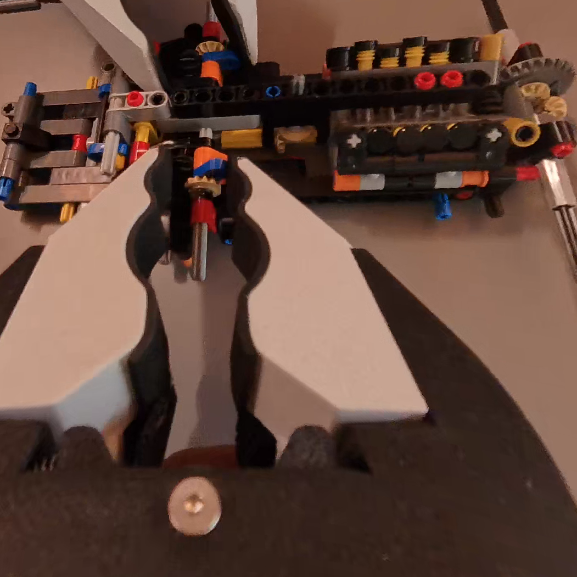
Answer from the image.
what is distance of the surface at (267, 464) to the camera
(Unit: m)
It's roughly 0.153 meters from the lens.
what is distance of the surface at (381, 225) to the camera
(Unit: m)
It's roughly 0.170 meters from the lens.
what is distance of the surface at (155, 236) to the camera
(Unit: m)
It's roughly 0.099 meters from the lens.
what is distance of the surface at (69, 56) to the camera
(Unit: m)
It's roughly 0.180 meters from the lens.
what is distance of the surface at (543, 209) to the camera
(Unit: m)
It's roughly 0.174 meters from the lens.
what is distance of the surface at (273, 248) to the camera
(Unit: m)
It's roughly 0.095 meters from the lens.
